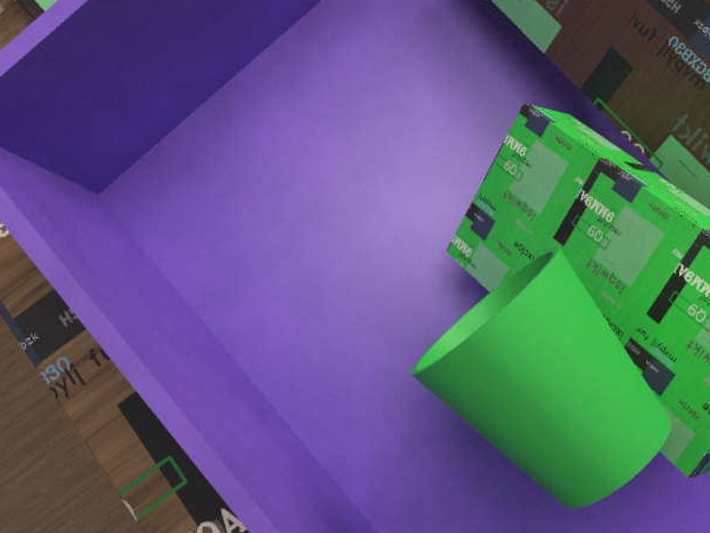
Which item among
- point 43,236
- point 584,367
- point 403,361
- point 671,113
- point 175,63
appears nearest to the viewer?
point 584,367

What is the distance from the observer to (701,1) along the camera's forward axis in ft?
1.312

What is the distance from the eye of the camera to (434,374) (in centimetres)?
34.2

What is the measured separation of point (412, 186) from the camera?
528 mm

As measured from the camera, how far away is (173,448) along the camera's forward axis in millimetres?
528

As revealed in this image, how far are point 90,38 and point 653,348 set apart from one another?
0.931ft

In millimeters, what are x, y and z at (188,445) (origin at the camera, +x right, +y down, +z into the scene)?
(-67, 71, 356)

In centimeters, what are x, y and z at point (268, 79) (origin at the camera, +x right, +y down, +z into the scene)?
(-5.3, -11.4, 54.3)

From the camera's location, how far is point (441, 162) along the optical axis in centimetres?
52.7

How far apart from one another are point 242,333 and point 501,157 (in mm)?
189

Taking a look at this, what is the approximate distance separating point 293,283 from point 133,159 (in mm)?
123

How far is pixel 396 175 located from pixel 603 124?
0.124 m

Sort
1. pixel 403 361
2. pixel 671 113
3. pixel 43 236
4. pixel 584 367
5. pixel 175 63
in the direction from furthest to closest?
pixel 403 361 → pixel 175 63 → pixel 671 113 → pixel 43 236 → pixel 584 367

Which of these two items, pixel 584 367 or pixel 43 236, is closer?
pixel 584 367

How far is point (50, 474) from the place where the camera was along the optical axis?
1320 mm

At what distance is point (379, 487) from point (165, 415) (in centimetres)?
18.9

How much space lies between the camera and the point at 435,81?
53.3 centimetres

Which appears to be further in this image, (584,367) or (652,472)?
(652,472)

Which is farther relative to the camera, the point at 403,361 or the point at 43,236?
the point at 403,361

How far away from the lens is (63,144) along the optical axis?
466 mm

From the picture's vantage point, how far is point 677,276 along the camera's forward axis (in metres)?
0.369

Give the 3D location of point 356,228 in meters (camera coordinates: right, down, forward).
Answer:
(0.001, -0.023, 0.528)

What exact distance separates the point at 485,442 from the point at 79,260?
24.8 cm
